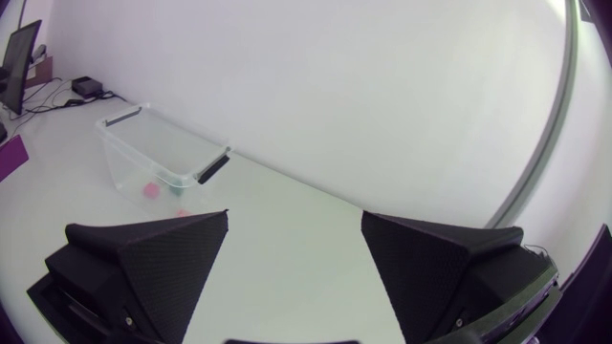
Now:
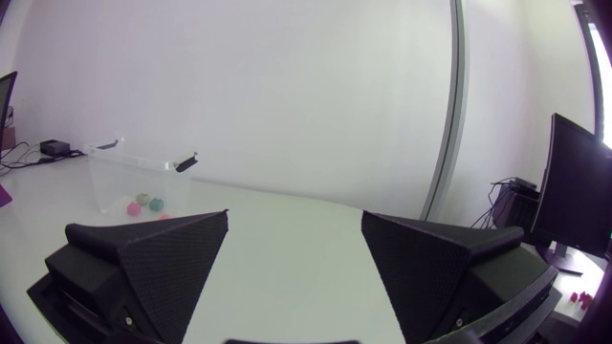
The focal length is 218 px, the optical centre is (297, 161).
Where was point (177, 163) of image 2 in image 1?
[200, 173]
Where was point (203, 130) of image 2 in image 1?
[250, 100]
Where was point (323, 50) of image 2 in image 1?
[416, 43]
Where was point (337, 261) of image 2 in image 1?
[351, 306]
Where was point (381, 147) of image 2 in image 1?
[442, 174]
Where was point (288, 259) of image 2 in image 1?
[303, 294]
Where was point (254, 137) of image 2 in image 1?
[308, 123]
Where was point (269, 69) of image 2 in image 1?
[344, 48]
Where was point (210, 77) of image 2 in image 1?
[269, 41]
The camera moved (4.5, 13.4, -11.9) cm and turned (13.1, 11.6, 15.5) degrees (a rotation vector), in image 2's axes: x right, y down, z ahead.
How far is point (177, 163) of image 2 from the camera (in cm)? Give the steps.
Match in image 1: (200, 173)
Lens distortion: too large to triangulate
Depth ~ 39.1 cm
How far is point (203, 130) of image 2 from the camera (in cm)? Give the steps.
Match in image 1: (250, 100)
Lens distortion: too large to triangulate
Depth ~ 75.2 cm
